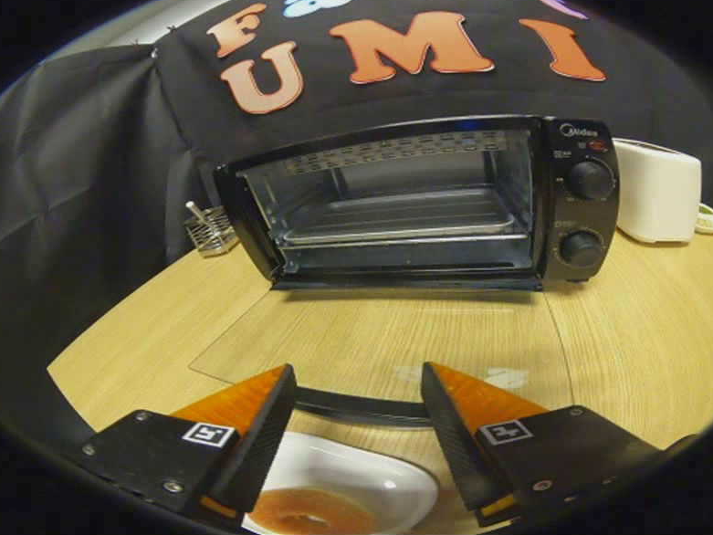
The glossy white dish at column 361, row 480 sits 13 cm from the camera.
Point column 262, row 246 sits 36 cm from the camera.
Of point column 442, row 318 and point column 567, row 379, the one farther from the camera is point column 442, row 318.
Of point column 192, row 429 and point column 447, row 344, the one sitting further away is point column 447, row 344.
From point column 567, row 379 to the glossy white dish at column 361, row 480 it is 17 cm.
A straight line from point column 447, row 344 to point column 442, row 318 would be 4 cm long.
